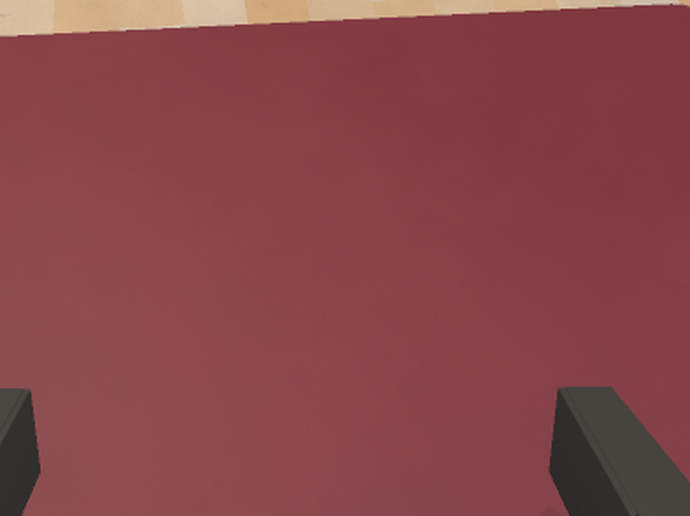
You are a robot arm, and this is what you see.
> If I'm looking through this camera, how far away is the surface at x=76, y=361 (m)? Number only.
0.219
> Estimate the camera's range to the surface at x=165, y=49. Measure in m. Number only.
0.280
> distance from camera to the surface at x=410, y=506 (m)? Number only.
0.209
